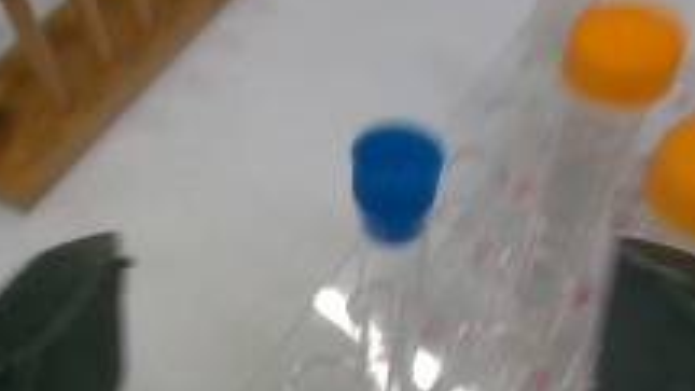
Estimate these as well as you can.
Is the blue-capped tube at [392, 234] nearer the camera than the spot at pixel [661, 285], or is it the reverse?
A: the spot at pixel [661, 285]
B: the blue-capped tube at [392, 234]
A
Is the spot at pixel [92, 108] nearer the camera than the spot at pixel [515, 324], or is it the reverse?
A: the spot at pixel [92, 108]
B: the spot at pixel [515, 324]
B
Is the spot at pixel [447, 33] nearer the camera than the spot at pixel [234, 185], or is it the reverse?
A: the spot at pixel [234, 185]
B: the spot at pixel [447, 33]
A
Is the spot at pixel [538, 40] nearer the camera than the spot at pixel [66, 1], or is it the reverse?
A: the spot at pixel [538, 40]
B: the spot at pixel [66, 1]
A
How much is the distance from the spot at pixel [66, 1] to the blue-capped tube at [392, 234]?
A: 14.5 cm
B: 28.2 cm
B
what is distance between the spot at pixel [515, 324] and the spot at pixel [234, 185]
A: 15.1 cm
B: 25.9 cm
A
